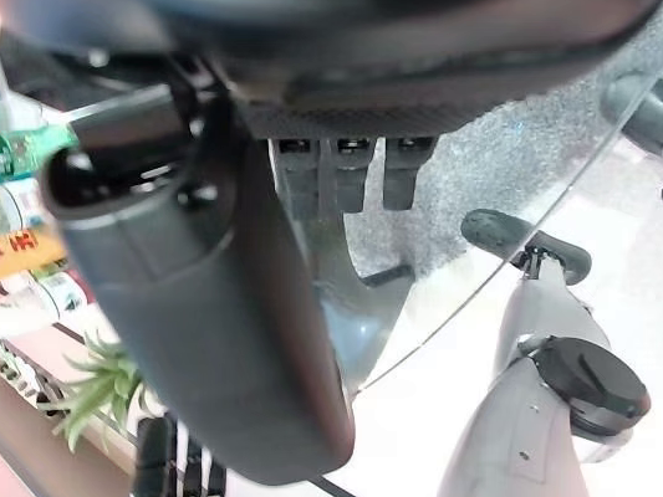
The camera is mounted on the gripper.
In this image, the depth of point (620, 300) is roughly 61.9 cm.
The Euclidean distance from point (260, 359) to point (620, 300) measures 73.0 cm.
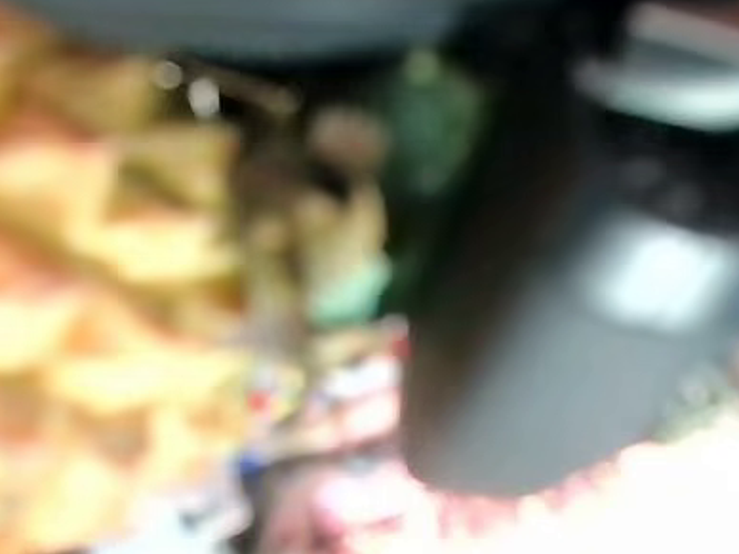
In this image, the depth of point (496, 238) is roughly 6.5 cm.
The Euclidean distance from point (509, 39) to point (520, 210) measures 1.9 cm.
